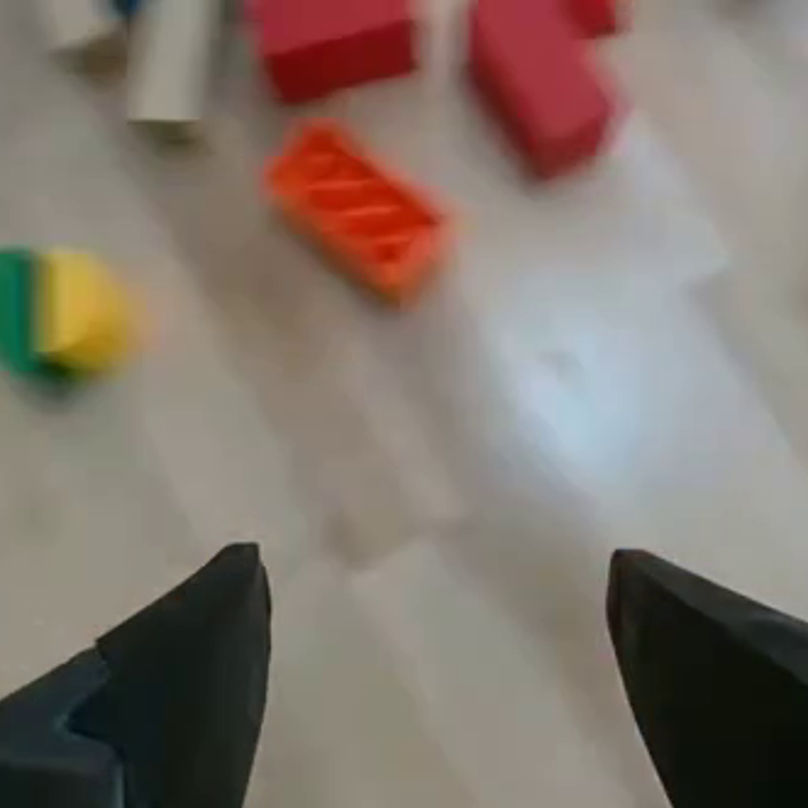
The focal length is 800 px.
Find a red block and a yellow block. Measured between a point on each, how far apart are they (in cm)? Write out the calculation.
Red block: at (338, 45), depth ≈ 28.2 cm
Yellow block: at (81, 303), depth ≈ 27.5 cm
Offset in the image plane ≈ 12.9 cm
Depth offset = 28.2 − 27.5 = 0.7 cm
Total distance = √(offset in the image plane² + depth offset²) = √(12.9² + 0.7²) = 12.9 cm
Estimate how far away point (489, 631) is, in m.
0.271
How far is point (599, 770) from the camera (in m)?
0.260
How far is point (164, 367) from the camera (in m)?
0.300
